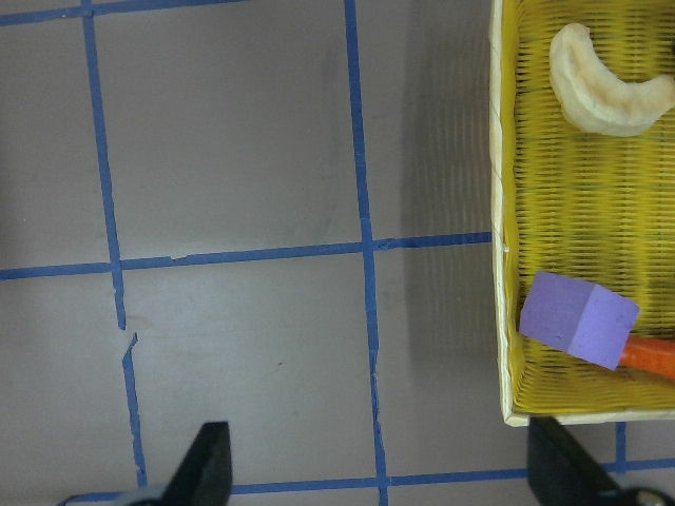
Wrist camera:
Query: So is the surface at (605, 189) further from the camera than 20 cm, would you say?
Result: Yes
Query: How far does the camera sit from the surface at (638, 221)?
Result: Approx. 45.3 cm
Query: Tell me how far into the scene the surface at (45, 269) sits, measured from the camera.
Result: Approx. 47.8 cm
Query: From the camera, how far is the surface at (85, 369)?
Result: Approx. 48.8 cm
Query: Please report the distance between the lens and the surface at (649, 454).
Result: Approx. 48.2 cm
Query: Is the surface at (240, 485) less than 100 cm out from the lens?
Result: Yes
